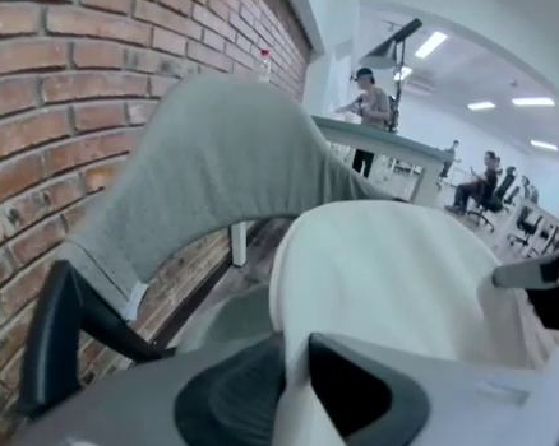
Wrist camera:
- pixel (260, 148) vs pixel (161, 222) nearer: Pixel (161, 222)
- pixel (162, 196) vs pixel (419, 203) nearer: Pixel (162, 196)
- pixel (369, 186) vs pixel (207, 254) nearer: Pixel (369, 186)
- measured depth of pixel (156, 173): 22.6 cm
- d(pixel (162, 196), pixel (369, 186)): 36.6 cm
